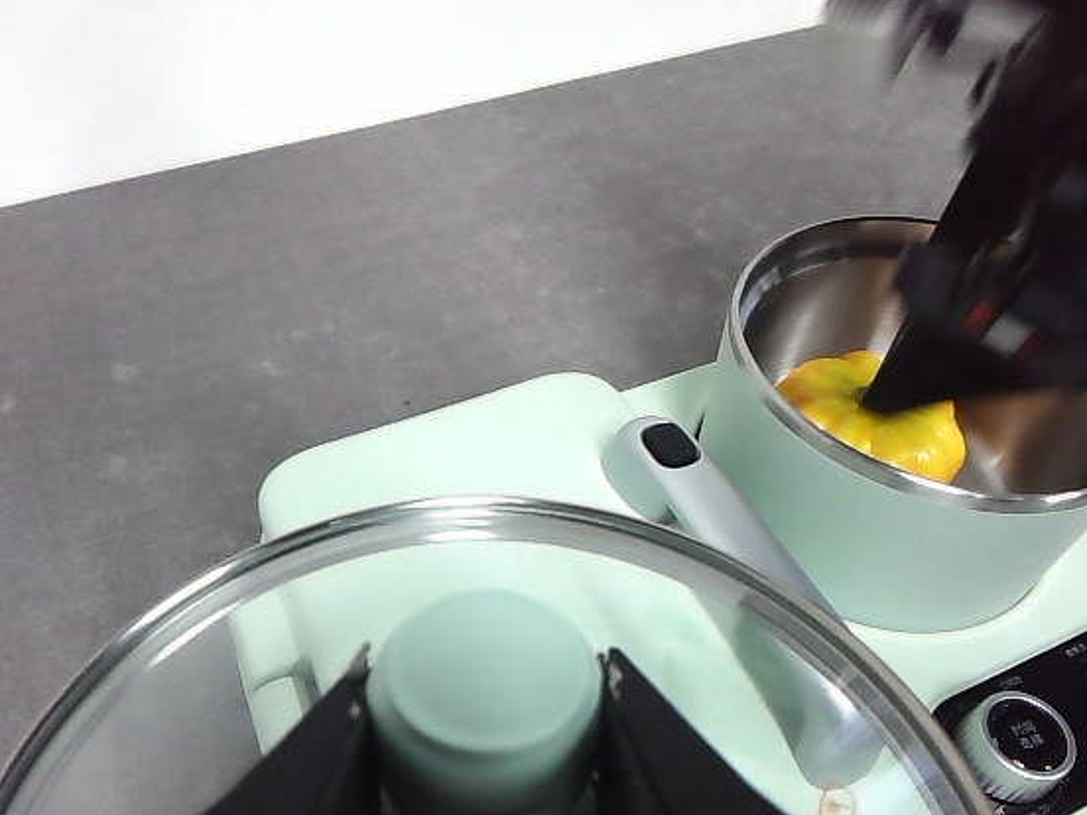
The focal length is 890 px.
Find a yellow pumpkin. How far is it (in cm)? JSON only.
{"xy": [920, 441], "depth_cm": 35.4}
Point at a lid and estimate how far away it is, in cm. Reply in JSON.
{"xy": [203, 686], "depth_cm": 16.0}
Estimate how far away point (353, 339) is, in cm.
54.6
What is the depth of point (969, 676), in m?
0.345
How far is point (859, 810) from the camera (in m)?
0.148
